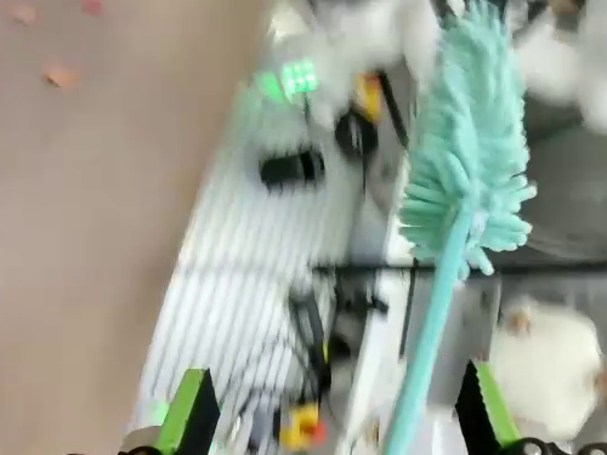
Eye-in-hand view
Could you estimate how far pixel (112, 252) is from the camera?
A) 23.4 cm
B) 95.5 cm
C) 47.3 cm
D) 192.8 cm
C)
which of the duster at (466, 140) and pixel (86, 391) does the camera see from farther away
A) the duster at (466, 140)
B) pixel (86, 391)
B)
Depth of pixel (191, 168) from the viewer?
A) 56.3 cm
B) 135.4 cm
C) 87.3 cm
A)
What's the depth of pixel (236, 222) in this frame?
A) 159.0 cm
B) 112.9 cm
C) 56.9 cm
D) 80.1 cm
D)
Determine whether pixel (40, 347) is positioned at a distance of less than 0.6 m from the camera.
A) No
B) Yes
B)
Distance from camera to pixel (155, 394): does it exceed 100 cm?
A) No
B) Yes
A)
